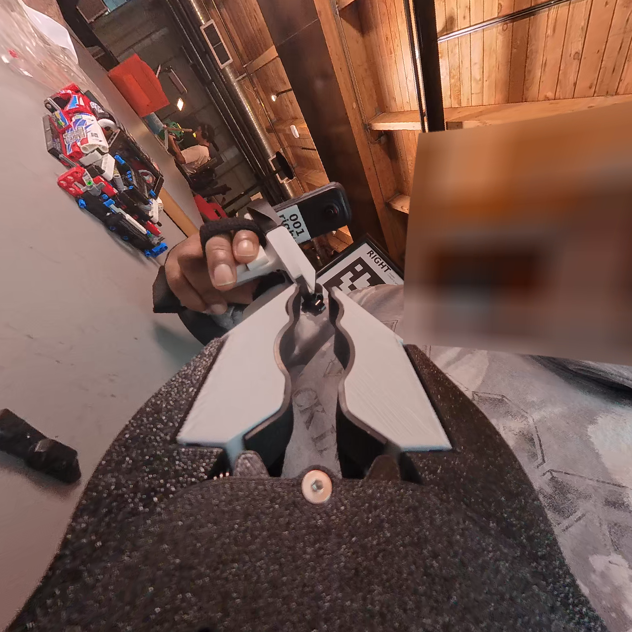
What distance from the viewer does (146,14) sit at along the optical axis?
14.448 feet

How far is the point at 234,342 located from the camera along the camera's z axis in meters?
0.094

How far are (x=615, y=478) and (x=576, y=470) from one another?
0.067 feet

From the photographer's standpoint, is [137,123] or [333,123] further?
[333,123]

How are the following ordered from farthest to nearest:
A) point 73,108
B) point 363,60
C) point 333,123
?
point 333,123, point 363,60, point 73,108

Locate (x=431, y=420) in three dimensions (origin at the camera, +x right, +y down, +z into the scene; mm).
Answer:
(30, 27, 69)

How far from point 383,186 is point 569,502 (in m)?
4.913

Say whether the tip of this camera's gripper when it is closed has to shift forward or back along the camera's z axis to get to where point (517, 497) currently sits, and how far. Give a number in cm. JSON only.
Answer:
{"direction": "back", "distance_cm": 9.9}

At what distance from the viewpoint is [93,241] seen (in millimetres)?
244

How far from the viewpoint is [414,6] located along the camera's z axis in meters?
2.123

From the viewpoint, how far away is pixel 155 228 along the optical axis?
13.48 inches

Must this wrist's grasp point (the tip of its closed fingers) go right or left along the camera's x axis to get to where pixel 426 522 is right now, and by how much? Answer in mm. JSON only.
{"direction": "right", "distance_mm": 19}

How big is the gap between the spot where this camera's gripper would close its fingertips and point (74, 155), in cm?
34.2

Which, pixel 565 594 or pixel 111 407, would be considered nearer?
pixel 565 594

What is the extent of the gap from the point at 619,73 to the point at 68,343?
3047 mm

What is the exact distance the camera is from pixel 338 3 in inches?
115.52

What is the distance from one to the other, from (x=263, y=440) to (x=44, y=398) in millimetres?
122

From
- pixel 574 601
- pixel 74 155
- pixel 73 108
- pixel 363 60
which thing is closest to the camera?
pixel 574 601

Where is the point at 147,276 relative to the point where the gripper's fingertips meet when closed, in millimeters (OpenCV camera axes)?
(-192, -30, 150)

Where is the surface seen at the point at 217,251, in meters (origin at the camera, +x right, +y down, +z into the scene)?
(-0.066, -0.043, 0.178)

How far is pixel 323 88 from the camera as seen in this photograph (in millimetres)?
3666

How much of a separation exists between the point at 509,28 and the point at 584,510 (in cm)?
327.5

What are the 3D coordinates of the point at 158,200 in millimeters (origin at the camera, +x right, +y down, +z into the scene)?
(-223, -163, 375)

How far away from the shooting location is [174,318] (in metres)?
0.292

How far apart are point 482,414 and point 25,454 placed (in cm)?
15.7

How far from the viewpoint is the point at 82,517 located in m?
0.050
